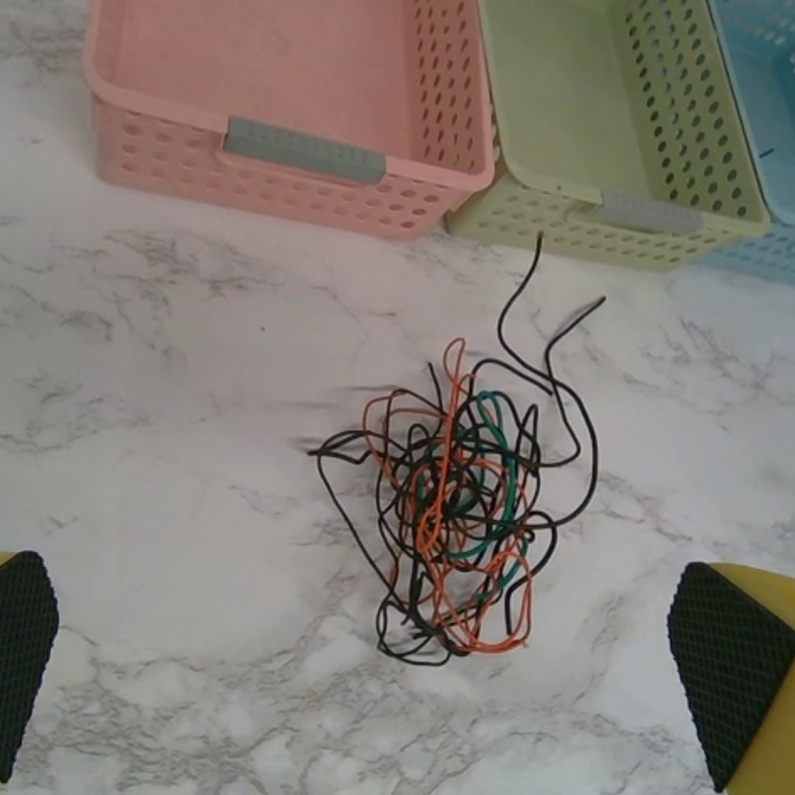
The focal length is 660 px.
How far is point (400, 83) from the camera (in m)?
0.462
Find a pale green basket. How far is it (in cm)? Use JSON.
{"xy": [623, 157], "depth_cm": 52.3}
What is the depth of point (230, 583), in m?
0.319
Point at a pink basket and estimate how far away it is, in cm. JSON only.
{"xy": [319, 103], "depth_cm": 43.0}
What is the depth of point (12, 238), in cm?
33.5
